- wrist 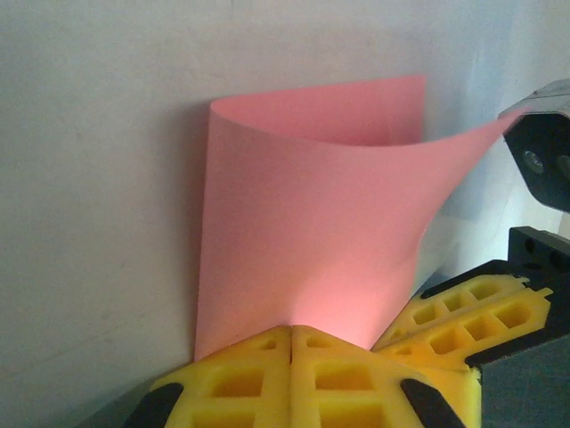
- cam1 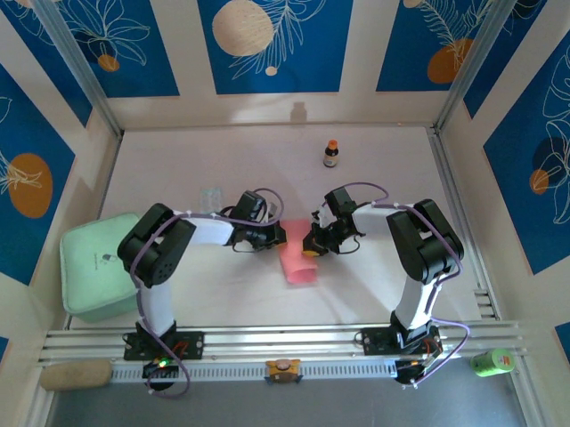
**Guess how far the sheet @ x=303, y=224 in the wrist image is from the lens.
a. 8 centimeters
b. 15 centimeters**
a

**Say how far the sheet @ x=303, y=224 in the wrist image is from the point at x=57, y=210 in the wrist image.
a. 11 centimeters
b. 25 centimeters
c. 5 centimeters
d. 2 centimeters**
c

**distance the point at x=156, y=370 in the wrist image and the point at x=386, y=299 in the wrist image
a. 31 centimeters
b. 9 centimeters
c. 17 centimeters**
b

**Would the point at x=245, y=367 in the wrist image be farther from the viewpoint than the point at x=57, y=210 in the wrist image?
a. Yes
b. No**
a

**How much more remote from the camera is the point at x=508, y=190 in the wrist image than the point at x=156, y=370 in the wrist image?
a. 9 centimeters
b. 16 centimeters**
b

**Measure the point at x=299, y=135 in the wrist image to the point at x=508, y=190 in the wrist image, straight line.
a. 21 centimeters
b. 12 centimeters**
a

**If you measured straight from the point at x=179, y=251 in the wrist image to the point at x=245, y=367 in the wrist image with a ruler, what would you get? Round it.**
3 centimeters

